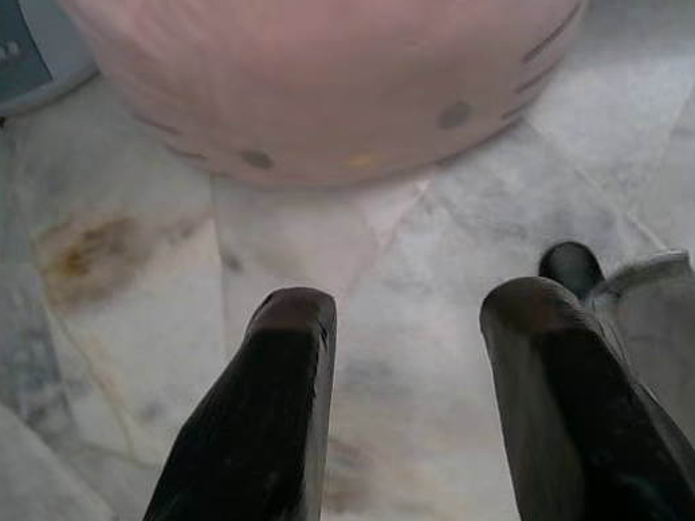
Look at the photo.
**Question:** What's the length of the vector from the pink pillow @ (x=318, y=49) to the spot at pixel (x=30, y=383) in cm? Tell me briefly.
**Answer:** roughly 60.6cm

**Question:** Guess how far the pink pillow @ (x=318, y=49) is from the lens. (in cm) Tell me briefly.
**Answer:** Estimated at 37.9cm.

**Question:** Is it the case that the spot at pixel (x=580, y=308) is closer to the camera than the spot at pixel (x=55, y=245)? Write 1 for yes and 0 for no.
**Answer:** 1

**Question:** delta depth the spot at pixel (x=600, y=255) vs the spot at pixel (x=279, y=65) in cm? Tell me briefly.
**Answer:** by 20.5cm

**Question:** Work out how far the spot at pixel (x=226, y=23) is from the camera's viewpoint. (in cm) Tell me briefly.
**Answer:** The camera is 37.3cm from the spot at pixel (x=226, y=23).

